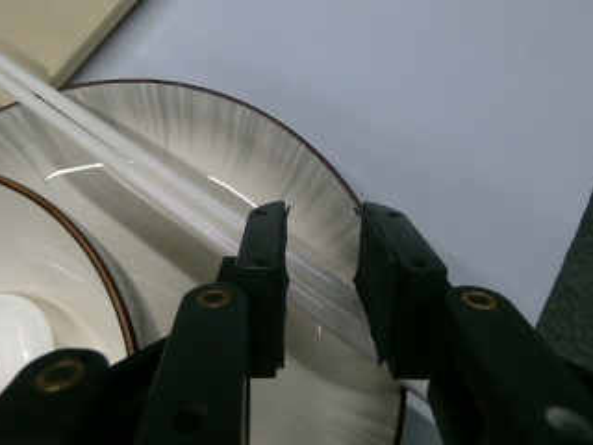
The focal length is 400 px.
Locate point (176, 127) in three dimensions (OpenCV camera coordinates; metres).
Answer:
(-0.058, -0.046, 0.193)

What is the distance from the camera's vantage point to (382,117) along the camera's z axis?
0.207 meters

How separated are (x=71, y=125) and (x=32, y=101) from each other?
2.3 centimetres

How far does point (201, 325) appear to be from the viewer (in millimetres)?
65

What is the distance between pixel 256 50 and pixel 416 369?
18.6 centimetres

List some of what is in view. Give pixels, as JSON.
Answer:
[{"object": "plate", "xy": [267, 151]}]

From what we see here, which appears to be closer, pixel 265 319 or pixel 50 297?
pixel 265 319

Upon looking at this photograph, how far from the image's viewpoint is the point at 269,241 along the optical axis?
3.55 inches

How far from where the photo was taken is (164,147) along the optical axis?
19.6 centimetres

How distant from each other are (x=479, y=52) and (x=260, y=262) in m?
0.199

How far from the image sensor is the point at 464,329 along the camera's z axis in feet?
0.209

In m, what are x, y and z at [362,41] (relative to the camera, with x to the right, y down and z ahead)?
(0.035, -0.098, 0.218)

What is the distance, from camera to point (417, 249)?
8.4cm

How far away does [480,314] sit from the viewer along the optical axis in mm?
67

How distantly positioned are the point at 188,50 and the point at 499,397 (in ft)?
0.709

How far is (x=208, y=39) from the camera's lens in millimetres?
216

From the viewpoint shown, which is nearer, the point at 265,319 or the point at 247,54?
the point at 265,319

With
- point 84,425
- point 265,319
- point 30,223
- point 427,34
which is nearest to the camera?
point 84,425
